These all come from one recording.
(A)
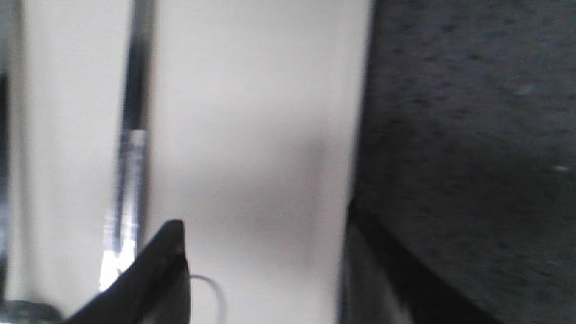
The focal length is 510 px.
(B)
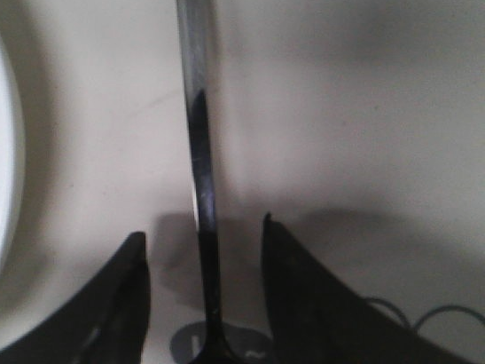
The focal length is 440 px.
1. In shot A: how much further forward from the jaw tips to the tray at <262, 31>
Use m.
0.089 metres
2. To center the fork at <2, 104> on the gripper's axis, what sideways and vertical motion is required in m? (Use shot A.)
0.099 metres left / 0.007 metres up
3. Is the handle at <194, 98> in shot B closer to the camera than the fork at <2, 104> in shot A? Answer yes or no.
yes
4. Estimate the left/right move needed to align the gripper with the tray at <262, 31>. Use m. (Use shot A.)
0.002 metres left
